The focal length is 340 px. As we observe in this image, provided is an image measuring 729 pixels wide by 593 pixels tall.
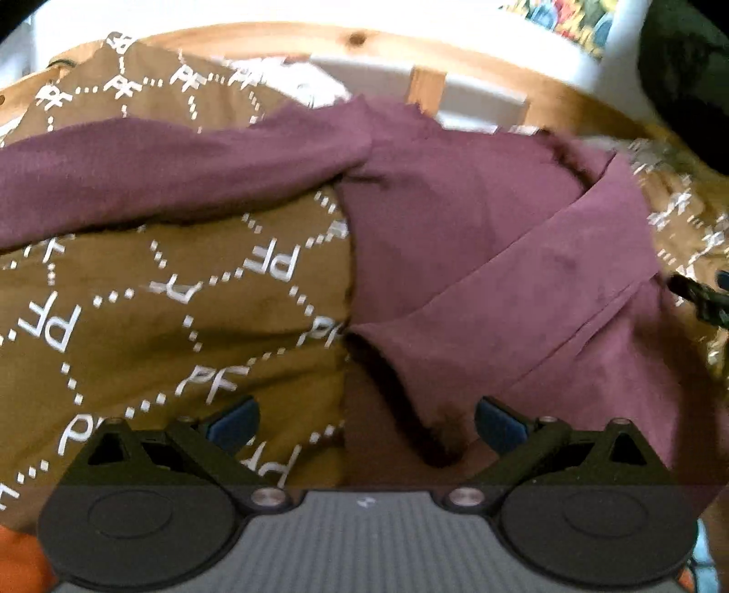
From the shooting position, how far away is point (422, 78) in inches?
17.24

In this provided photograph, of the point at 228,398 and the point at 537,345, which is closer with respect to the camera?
the point at 228,398

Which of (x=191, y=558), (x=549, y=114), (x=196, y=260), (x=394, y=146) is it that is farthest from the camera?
(x=549, y=114)

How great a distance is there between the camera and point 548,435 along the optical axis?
0.078 m

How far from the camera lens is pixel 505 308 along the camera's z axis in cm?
22.8

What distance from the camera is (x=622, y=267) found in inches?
10.74

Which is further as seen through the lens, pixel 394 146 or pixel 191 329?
pixel 394 146

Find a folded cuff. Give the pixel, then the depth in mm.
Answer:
(401, 373), 180 mm

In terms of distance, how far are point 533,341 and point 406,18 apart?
0.542 metres

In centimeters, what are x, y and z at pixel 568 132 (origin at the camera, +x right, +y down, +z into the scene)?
(37.2, -32.0, 48.4)

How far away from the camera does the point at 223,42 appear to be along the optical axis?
36.0 cm

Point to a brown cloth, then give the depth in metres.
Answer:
[182,310], 0.168 metres

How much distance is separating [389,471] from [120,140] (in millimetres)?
299

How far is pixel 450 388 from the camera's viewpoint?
0.600ft

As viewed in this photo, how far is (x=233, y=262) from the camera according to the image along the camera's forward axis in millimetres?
205

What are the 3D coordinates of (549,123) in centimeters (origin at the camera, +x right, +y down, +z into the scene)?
(32.6, -32.4, 47.8)

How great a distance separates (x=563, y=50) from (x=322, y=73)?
46.7 centimetres

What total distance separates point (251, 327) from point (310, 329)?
0.035 metres

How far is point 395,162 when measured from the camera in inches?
12.43
